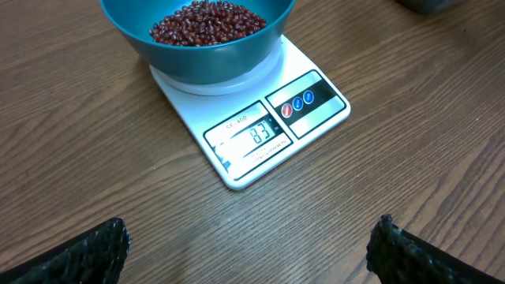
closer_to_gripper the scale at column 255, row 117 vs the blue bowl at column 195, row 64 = The blue bowl.
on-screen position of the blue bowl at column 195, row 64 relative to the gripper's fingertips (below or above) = Above.
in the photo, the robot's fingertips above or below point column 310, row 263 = Above.
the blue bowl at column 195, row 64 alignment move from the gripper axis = 0.043 m to the left; 0.040 m up.
